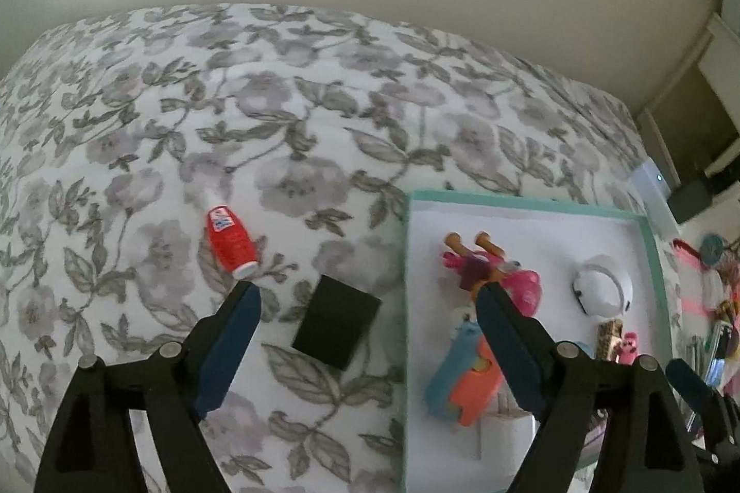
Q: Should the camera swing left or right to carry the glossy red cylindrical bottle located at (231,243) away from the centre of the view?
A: right
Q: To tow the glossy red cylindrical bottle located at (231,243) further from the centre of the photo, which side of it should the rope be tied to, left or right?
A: left
